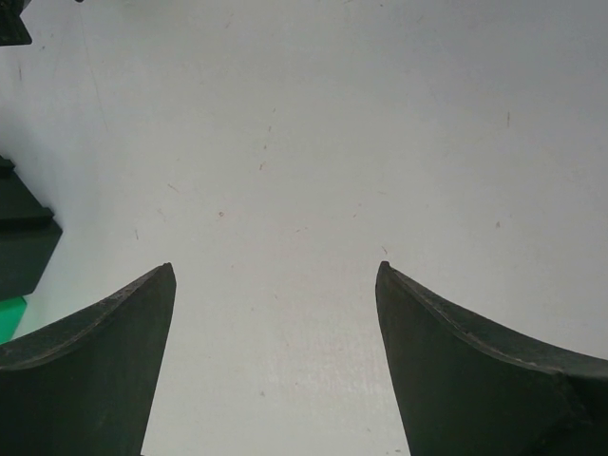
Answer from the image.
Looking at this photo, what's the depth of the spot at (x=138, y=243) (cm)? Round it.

40 cm

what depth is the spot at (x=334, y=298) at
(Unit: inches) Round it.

13 in

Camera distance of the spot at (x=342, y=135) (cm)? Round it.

31 cm

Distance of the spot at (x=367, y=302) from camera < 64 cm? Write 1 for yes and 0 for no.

1

